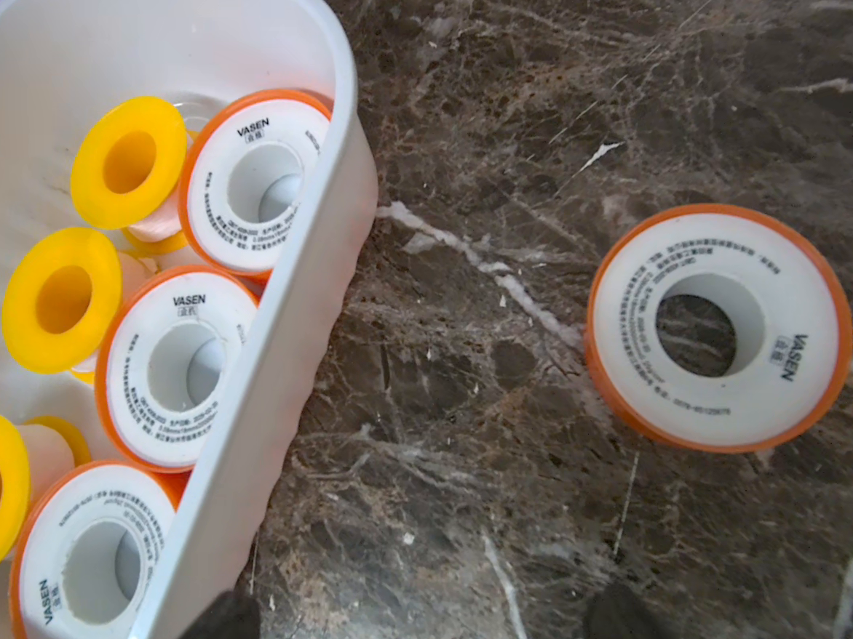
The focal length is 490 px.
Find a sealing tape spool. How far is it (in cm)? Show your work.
Position in the image: (723, 254)
Endpoints: (708, 450), (732, 207)
Size in pixels = sqrt((732 - 708)^2 + (450 - 207)^2) = 244 px
Actual size ≈ 7.1 cm
Depth = focal length * actual size / size in pixels = 490 * 7.1 / 244 = 14.3 cm
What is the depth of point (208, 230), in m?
0.19
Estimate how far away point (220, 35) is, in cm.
18.8
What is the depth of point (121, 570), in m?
0.19
